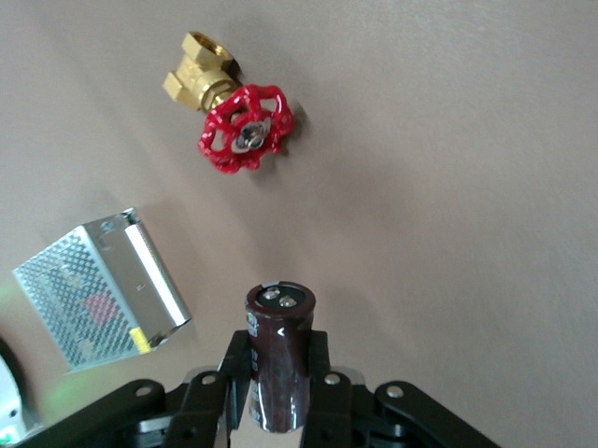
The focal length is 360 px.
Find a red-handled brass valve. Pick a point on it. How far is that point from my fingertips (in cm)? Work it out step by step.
Where the fingertips would meet: at (279, 364), depth: about 16.4 cm
Red-handled brass valve: at (241, 130), depth: about 17.2 cm
Ahead = object depth - fingertip depth = 17.2 - 16.4 = 0.8 cm
Right of the fingertips: about -1.8 cm
Down from the fingertips: about -10.9 cm
Total distance = sqrt(ahead^2 + right^2 + down^2) = sqrt(0.8^2 + (-1.8)^2 + (-10.9)^2) = 11.1 cm
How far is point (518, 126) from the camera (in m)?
0.160
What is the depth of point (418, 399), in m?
0.106
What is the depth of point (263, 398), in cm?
15.4
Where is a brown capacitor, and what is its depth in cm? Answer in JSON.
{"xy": [278, 307], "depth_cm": 14.8}
